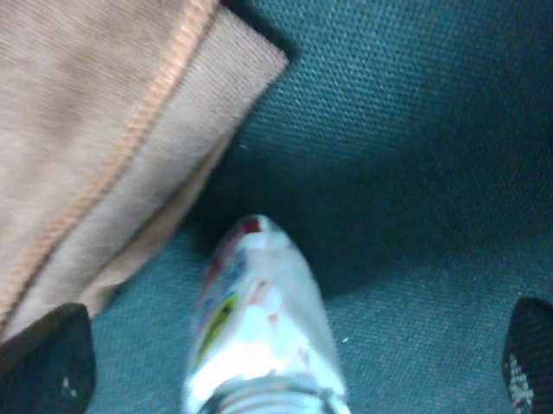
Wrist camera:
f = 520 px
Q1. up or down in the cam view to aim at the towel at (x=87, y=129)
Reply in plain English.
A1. Head up to aim at the towel.

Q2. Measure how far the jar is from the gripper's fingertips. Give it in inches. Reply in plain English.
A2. I'd put it at 0.5 inches.

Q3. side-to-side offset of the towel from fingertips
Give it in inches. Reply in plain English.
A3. It comes to 2.0 inches to the left.

